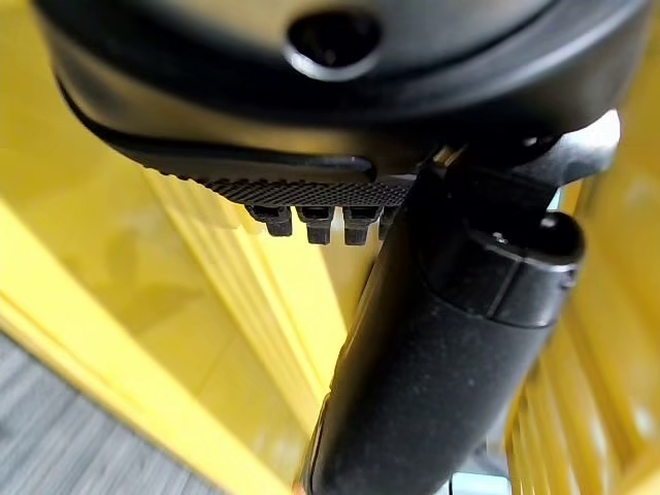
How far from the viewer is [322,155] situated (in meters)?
0.063

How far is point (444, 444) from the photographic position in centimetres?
8.2

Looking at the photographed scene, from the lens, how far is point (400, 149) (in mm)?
61

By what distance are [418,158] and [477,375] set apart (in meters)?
0.051

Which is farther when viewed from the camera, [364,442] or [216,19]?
[364,442]

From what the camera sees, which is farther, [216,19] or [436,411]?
[436,411]

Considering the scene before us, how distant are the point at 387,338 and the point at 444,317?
0.016m

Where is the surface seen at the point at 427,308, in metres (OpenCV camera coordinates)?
(0.019, 0.011, 0.070)

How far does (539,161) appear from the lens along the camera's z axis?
61 mm

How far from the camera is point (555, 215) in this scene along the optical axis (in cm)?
6.8

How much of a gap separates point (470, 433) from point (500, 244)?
5.1cm

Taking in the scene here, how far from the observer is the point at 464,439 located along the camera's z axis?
8.1 cm

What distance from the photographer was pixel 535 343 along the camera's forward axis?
0.070 metres

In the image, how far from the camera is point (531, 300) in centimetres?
6.3

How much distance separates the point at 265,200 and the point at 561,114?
7.3cm

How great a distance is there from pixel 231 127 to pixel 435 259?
0.158 feet

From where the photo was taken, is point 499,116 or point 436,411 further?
point 436,411

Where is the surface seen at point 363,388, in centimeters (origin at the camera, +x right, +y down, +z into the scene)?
(0.5, 3.4, 8.3)

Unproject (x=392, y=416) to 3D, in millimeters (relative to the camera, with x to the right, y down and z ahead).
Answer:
(13, 41, 82)

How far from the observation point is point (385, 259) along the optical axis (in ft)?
0.259

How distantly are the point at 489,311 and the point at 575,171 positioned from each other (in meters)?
0.033
